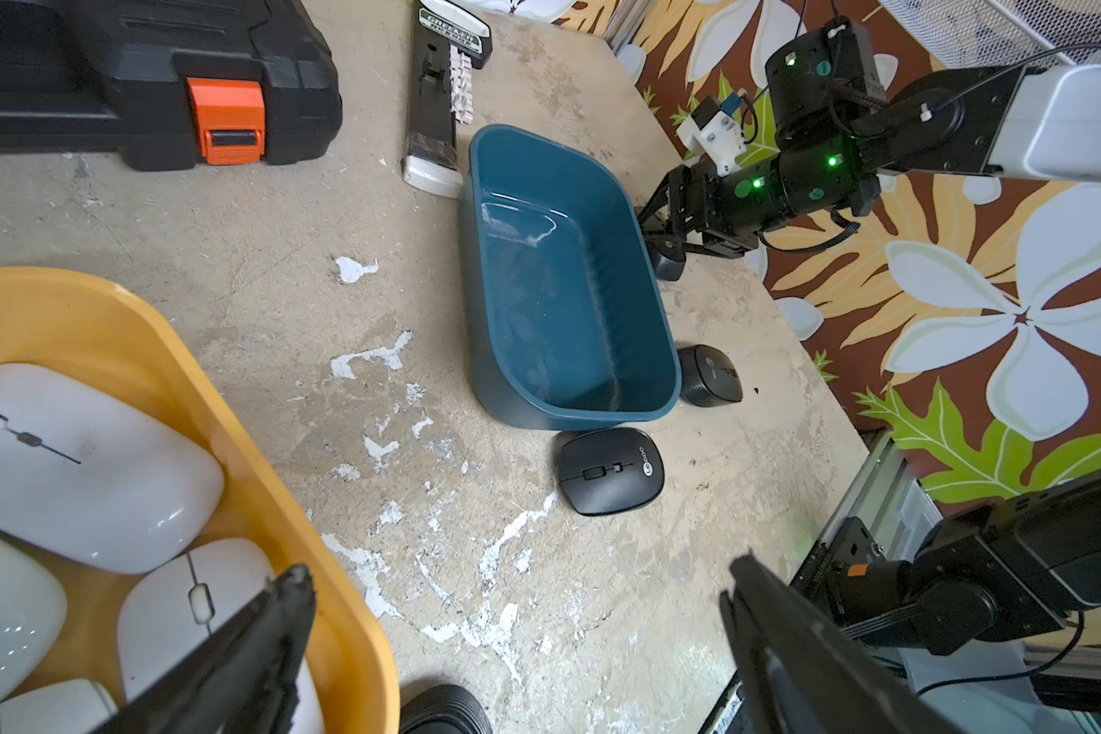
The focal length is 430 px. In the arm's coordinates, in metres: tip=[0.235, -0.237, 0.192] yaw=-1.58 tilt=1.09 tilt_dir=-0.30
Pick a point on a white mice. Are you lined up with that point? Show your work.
White mice: pixel (44, 457)
Spot straight below the gripper: (370, 610)
Offset right in the image ~ -0.144 m
Offset up in the image ~ 0.049 m
Image right, in the arm's axes = (cos(yaw), sin(yaw)) = (cos(-1.58), sin(-1.58)) = (-0.009, -1.000)
Image up, in the arm's axes = (-sin(yaw), cos(yaw)) = (1.000, -0.009)
Move = offset right * image right + offset up * image up = -0.144 * (-0.009, -1.000) + 0.049 * (1.000, -0.009) = (0.050, 0.144) m
Goal = tip + move = (0.235, -0.237) + (0.050, 0.144) = (0.285, -0.093) m
Distance to move = sqrt(0.050**2 + 0.144**2) = 0.152 m
Lined up (within 0.02 m)? 0.152 >= 0.02, so no
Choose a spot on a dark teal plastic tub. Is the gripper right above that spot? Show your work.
Dark teal plastic tub: pixel (574, 364)
Spot straight below the gripper: (370, 610)
Offset right in the image ~ 0.141 m
Offset up in the image ~ 0.177 m
Image right, in the arm's axes = (cos(yaw), sin(yaw)) = (cos(-1.58), sin(-1.58)) = (-0.009, -1.000)
Image up, in the arm's axes = (-sin(yaw), cos(yaw)) = (1.000, -0.009)
Move = offset right * image right + offset up * image up = 0.141 * (-0.009, -1.000) + 0.177 * (1.000, -0.009) = (0.176, -0.143) m
Goal = tip + move = (0.235, -0.237) + (0.176, -0.143) = (0.411, -0.380) m
Distance to move = sqrt(0.176**2 + (-0.143)**2) = 0.227 m
Lined up (within 0.02 m)? 0.227 >= 0.02, so no
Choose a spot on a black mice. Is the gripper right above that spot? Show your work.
Black mice: pixel (612, 472)
Spot straight below the gripper: (370, 610)
Offset right in the image ~ 0.153 m
Offset up in the image ~ 0.082 m
Image right, in the arm's axes = (cos(yaw), sin(yaw)) = (cos(-1.58), sin(-1.58)) = (-0.009, -1.000)
Image up, in the arm's axes = (-sin(yaw), cos(yaw)) = (1.000, -0.009)
Move = offset right * image right + offset up * image up = 0.153 * (-0.009, -1.000) + 0.082 * (1.000, -0.009) = (0.081, -0.154) m
Goal = tip + move = (0.235, -0.237) + (0.081, -0.154) = (0.316, -0.391) m
Distance to move = sqrt(0.081**2 + (-0.154)**2) = 0.174 m
Lined up (within 0.02 m)? 0.174 >= 0.02, so no
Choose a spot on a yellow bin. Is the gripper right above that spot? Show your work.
Yellow bin: pixel (65, 322)
Spot straight below the gripper: (370, 610)
Offset right in the image ~ -0.159 m
Offset up in the image ~ 0.103 m
Image right, in the arm's axes = (cos(yaw), sin(yaw)) = (cos(-1.58), sin(-1.58)) = (-0.009, -1.000)
Image up, in the arm's axes = (-sin(yaw), cos(yaw)) = (1.000, -0.009)
Move = offset right * image right + offset up * image up = -0.159 * (-0.009, -1.000) + 0.103 * (1.000, -0.009) = (0.104, 0.158) m
Goal = tip + move = (0.235, -0.237) + (0.104, 0.158) = (0.339, -0.079) m
Distance to move = sqrt(0.104**2 + 0.158**2) = 0.189 m
Lined up (within 0.02 m)? 0.189 >= 0.02, so no
